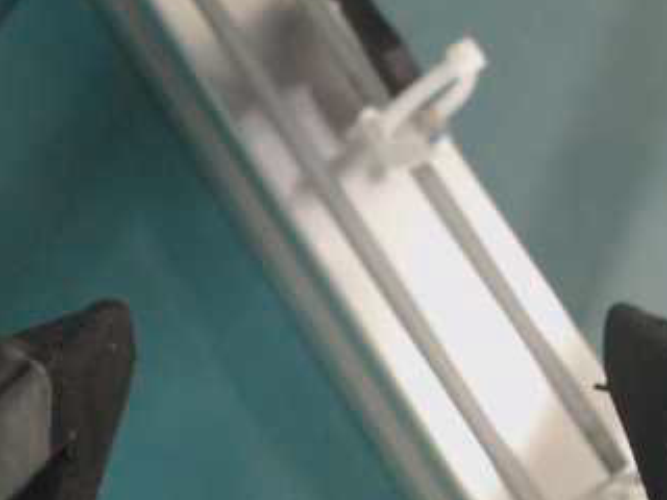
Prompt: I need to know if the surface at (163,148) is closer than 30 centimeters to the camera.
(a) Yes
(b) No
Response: b

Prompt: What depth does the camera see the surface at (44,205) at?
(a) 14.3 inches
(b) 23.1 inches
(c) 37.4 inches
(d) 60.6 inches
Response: a

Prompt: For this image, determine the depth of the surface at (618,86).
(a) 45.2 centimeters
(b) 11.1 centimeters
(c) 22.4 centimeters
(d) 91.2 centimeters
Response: a

